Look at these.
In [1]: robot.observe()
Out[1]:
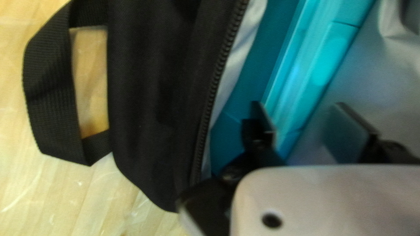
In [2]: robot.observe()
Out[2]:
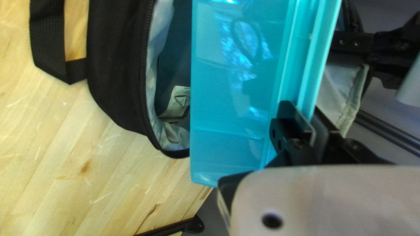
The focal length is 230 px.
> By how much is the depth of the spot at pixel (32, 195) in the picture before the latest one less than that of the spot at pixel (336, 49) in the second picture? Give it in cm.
4.2 centimeters.
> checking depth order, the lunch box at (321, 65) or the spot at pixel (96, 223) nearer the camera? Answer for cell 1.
The lunch box at (321, 65).
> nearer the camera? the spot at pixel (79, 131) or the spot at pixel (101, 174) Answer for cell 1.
The spot at pixel (79, 131).
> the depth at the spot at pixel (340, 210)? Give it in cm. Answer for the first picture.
6.6 centimeters.
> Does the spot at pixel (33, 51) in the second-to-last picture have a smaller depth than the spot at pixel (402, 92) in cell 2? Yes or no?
Yes.
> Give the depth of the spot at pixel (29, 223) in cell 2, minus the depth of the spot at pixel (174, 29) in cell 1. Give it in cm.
16.5 centimeters.
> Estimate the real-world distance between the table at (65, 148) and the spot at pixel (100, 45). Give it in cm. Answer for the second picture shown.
14.4 centimeters.
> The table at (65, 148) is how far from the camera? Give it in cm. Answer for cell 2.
28.9 centimeters.
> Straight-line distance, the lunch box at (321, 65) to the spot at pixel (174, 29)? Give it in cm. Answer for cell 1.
10.7 centimeters.
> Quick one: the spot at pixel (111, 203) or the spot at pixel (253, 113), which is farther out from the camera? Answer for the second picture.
The spot at pixel (111, 203).
